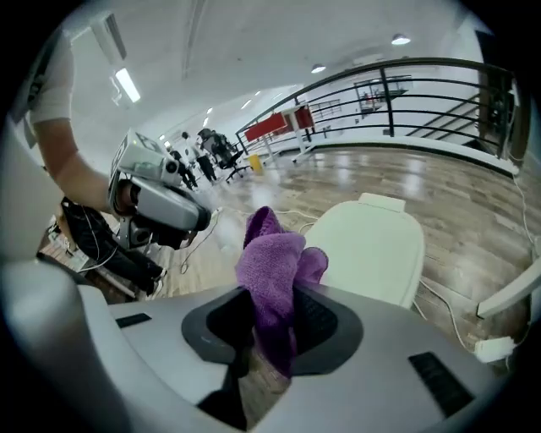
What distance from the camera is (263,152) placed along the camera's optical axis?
335.8 cm

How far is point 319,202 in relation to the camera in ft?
3.098

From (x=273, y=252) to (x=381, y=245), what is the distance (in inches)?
7.56

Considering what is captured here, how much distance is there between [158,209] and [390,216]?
1.129 ft

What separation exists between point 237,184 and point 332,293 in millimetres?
2427

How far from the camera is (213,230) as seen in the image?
4.436ft

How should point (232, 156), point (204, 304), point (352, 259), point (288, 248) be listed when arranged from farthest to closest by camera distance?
point (232, 156), point (352, 259), point (288, 248), point (204, 304)

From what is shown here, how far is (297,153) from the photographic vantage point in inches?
85.65

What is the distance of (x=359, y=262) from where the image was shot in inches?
6.54

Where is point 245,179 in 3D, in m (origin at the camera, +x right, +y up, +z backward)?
(-0.509, 0.726, -2.288)

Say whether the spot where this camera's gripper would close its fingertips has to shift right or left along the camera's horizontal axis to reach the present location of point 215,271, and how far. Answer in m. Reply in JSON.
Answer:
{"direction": "left", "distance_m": 0.420}

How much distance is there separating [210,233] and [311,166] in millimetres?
1450

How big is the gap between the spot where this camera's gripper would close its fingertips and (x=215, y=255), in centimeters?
103.8

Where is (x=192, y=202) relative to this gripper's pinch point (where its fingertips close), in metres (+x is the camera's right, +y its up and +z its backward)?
(-0.071, 0.069, -0.005)

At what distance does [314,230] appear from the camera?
0.842 feet

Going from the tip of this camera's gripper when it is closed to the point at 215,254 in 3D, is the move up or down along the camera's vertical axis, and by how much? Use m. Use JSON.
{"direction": "down", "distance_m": 0.248}

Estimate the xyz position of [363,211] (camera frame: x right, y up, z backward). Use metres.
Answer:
(0.186, 0.014, -0.232)

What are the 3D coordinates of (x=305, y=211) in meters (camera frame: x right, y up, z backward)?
(0.245, 0.058, -0.941)

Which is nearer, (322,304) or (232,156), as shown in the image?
(322,304)

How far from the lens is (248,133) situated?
2.093 metres

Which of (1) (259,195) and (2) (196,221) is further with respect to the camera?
(1) (259,195)

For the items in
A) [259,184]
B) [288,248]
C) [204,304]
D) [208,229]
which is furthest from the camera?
[259,184]

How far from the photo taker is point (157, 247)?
1.785 meters

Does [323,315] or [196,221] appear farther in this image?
[196,221]

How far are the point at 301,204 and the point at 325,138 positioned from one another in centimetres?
174.8

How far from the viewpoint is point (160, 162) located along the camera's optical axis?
12.6 centimetres

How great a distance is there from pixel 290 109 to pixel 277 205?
4.649ft
